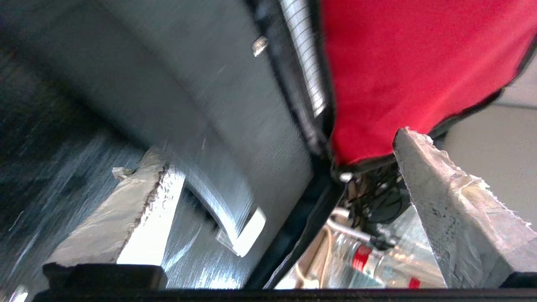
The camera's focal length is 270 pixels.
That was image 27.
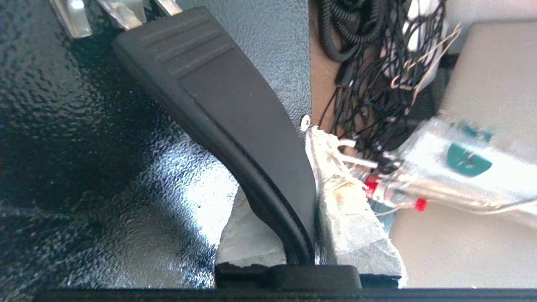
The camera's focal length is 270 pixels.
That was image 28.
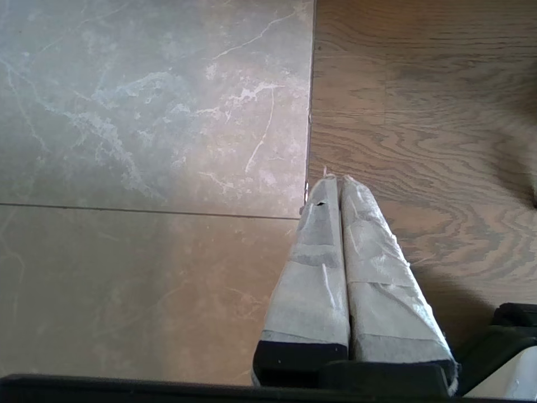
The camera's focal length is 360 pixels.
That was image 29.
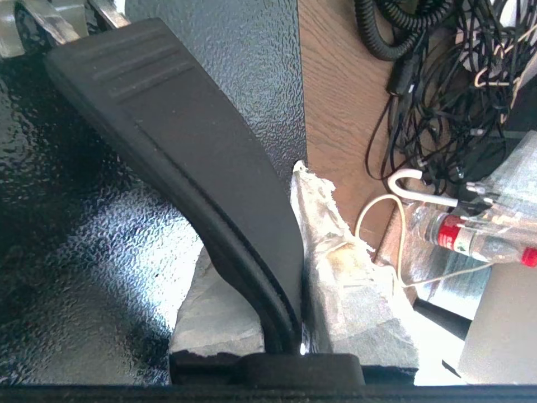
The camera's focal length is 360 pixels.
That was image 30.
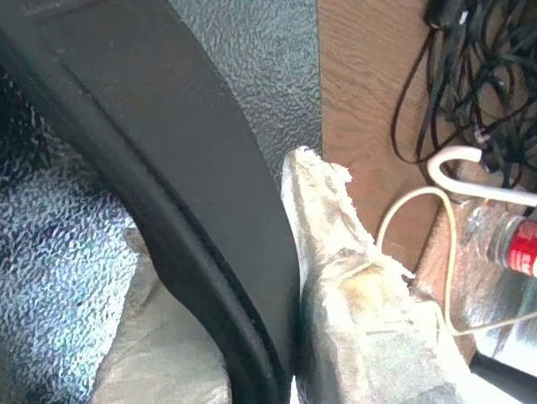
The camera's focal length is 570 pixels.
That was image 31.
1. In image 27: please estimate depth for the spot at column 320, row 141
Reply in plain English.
I'd estimate 217 mm.
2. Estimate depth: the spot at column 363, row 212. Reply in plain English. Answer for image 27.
Approximately 644 mm.
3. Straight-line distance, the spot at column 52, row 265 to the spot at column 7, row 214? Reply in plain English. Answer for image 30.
Roughly 29 mm.
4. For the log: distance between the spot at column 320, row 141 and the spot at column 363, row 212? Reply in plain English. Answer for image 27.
It comes to 487 mm.
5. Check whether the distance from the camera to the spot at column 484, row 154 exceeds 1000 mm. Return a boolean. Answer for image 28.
false
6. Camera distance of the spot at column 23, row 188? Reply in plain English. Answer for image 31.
The spot at column 23, row 188 sits about 189 mm away.
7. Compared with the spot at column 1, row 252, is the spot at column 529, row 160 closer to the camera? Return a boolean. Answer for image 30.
false
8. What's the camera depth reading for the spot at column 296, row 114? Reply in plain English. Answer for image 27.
Somewhere near 184 mm.
